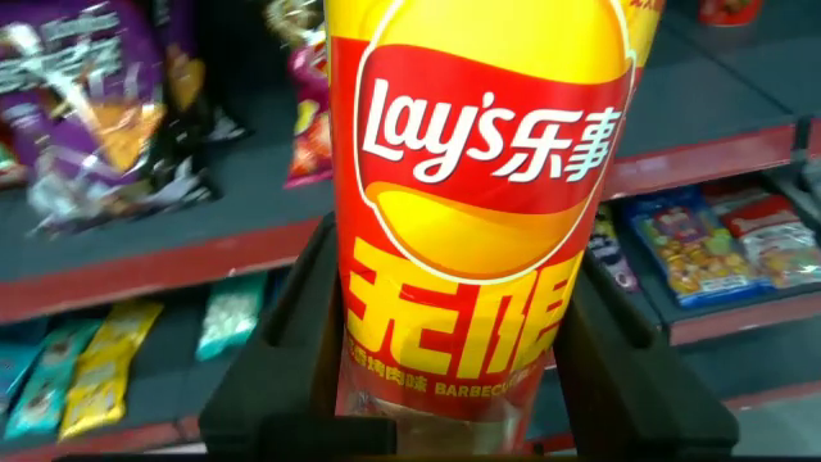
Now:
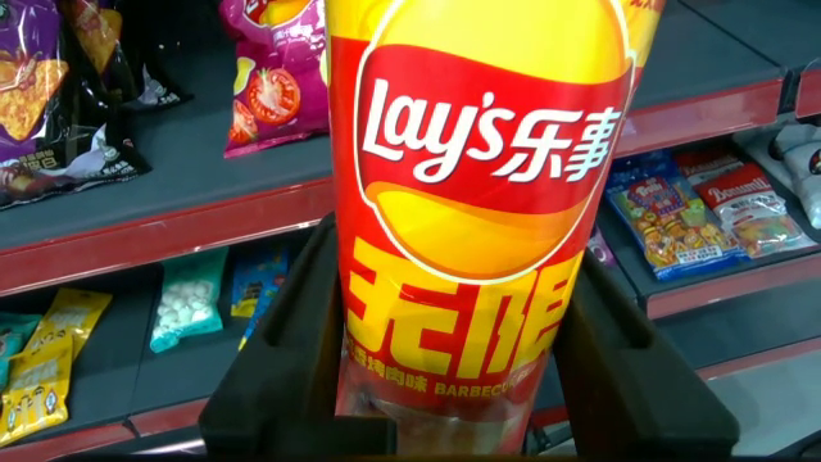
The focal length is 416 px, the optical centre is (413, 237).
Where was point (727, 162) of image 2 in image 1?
[754, 193]
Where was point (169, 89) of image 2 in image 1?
[239, 124]
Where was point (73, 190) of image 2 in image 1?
[159, 212]
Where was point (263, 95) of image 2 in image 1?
[324, 134]
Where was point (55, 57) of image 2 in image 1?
[155, 102]
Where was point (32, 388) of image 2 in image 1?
[93, 387]
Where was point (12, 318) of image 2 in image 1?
[78, 322]
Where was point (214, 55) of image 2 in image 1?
[275, 93]
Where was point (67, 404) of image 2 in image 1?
[123, 404]
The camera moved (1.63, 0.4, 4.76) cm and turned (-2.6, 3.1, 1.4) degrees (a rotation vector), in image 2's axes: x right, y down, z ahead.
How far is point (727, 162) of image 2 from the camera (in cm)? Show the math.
In image 1: (754, 193)
Lens distortion: small
Without the rotation = (754, 193) rotated by (2.6, -3.1, -1.4) degrees = (719, 168)
Shift in x = 719 - 727 = -8 px, too small to triangulate
Estimated depth: about 84.4 cm
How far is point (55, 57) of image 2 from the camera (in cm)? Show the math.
In image 1: (155, 102)
Lens distortion: small
Without the rotation = (155, 102) rotated by (2.6, -3.1, -1.4) degrees = (115, 82)
Shift in x = 115 - 55 = 60 px
Pixels from centre = 115 - 413 = -298 px
Depth = (focal length * move right - pixels from centre * move ahead) / shift = (416 * 1.63 - (-298) * 4.76) / 60 = (678.08 - (-1418.48)) / 60 = 2096.56 / 60 = 34.9 cm
